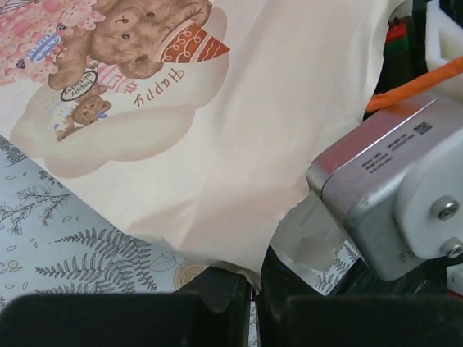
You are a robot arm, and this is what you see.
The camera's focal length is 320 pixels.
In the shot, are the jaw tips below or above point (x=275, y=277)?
above

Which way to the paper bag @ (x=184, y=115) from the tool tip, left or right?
left

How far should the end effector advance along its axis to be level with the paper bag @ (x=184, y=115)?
14 millimetres

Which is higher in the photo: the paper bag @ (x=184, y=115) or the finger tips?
the paper bag @ (x=184, y=115)

